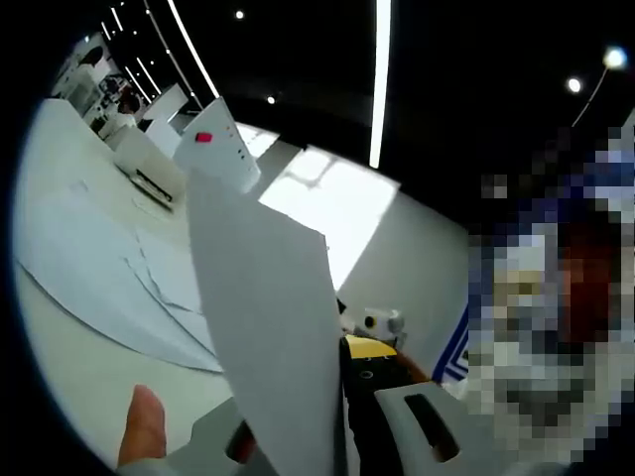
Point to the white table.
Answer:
(69,377)

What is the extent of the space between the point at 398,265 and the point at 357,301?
692 millimetres

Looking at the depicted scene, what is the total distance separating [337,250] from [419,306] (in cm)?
127.0

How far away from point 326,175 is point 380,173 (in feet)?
2.84

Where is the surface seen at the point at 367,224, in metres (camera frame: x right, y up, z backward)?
(0.443, 0.201, -2.848)

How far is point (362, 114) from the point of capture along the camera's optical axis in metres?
2.53

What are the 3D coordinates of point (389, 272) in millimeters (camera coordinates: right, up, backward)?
(674, -410, -2526)

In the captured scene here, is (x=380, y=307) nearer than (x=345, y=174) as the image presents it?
Yes

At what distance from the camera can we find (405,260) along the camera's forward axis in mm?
2577

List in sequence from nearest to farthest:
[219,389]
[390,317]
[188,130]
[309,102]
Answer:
1. [219,389]
2. [390,317]
3. [188,130]
4. [309,102]

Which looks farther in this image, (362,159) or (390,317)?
(362,159)

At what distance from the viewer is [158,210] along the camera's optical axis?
1.487ft

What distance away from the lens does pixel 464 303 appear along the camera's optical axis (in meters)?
2.24

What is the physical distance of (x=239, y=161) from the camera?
1355 mm

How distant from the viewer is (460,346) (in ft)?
5.52

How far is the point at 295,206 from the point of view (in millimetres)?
3055

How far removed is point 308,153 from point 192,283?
3.62 meters

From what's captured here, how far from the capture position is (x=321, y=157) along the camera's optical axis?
11.260ft
